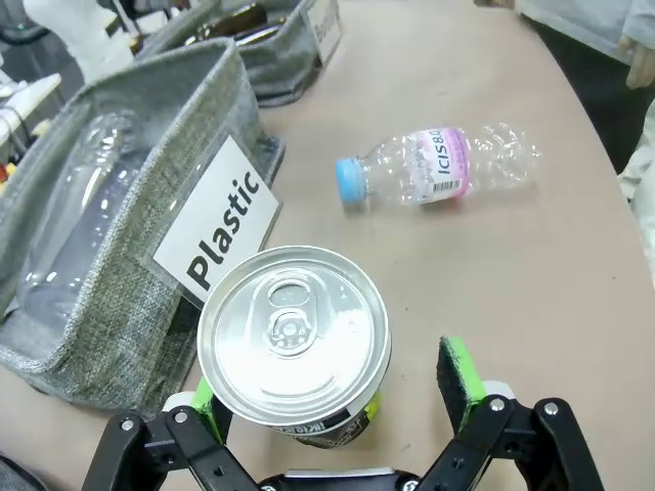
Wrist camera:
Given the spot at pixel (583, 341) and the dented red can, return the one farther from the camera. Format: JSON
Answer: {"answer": null}
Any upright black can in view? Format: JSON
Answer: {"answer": true}
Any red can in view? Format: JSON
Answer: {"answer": false}
